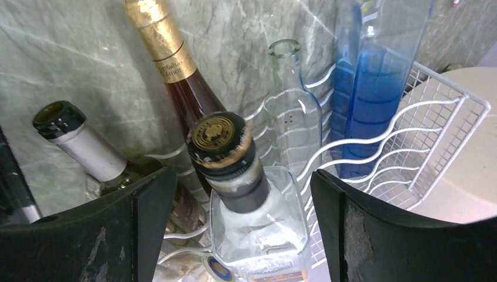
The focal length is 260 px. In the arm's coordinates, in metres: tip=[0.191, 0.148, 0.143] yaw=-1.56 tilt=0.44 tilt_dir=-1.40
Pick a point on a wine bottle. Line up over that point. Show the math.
Wine bottle: pixel (196, 101)
Where the gripper would land: (243, 171)
Offset right in the picture ~ -0.004 m
Offset up in the picture ~ -0.012 m (as if seen from straight overhead; perspective puts the point's pixel above the landing spot)
Picture right, in the arm's axes = (cos(yaw), sin(yaw)) = (cos(-1.56), sin(-1.56)) = (0.011, -1.000)
Picture up, in the arm's axes = (-sin(yaw), cos(yaw)) = (1.000, 0.011)
Move = offset right * picture right + offset up * picture up = -0.004 * (0.011, -1.000) + (-0.012) * (1.000, 0.011) = (-0.012, 0.004) m
Target = tip + move = (0.191, 0.148) + (-0.012, 0.004) = (0.179, 0.152) m
Distance to move = sqrt((-0.012)**2 + 0.004**2) = 0.013 m
Lined up before the move (within 0.02 m)? 0.013 < 0.02, so yes
